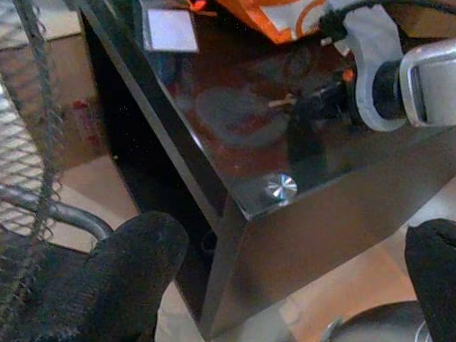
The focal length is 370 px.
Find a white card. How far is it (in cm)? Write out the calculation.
Position in the image: (170, 29)
Opposite edges: (149, 29), (194, 30)
Size in the image = sqrt((194 - 149)^2 + (30 - 29)^2) = 45 px
Actual size: about 5.1 cm
Distance = focal length * actual size / size in the image = 370 * 5.1 / 45 = 41.9 cm
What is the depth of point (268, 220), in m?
0.336
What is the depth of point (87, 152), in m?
0.930
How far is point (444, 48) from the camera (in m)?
0.238
